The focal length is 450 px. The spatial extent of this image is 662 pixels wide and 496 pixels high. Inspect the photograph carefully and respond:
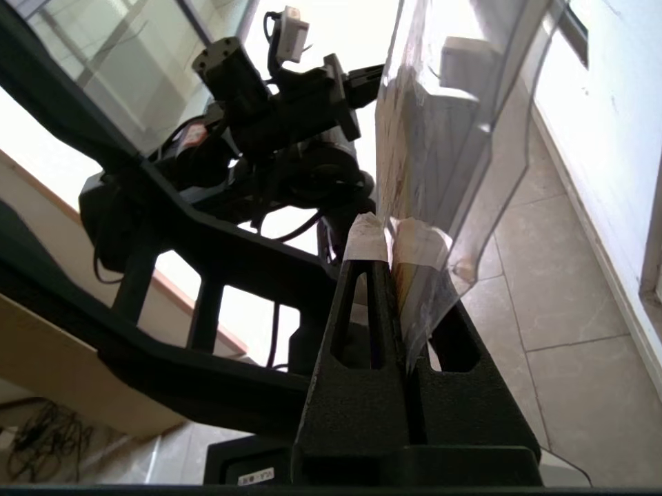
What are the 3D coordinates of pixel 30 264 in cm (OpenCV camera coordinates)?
(-8.6, 0.5, 13.1)

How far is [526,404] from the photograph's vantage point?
124.5cm

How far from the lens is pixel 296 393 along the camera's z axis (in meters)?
0.188

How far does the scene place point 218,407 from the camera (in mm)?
182

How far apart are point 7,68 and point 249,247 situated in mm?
116

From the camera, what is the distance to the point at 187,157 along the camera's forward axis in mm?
467

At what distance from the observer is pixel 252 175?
0.471 meters

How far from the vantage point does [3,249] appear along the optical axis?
0.126 meters

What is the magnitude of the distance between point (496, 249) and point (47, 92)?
1.628 meters

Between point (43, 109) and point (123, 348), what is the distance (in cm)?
8.9

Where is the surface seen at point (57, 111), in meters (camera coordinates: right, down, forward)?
(-0.095, -0.048, 0.161)

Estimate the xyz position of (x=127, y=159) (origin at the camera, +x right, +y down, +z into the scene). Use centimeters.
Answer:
(-8.2, -3.6, 18.6)

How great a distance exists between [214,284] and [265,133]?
0.808 ft

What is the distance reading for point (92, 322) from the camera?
14.6 centimetres

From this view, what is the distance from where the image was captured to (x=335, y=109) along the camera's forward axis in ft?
1.407

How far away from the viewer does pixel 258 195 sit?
1.558 ft

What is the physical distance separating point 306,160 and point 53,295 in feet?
1.132
